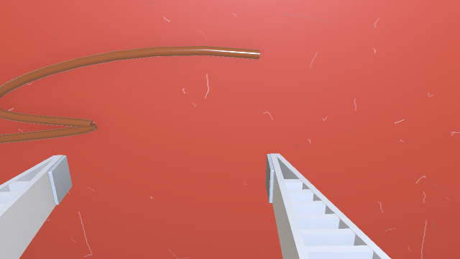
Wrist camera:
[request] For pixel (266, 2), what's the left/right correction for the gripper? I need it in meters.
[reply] Right: 0.054 m.
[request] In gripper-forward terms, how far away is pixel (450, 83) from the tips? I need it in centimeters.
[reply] About 11.8 cm.
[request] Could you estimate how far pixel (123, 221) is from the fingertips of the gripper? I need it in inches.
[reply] About 7.0 in.
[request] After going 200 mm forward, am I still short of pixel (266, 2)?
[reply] No.
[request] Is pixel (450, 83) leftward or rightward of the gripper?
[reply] Right.
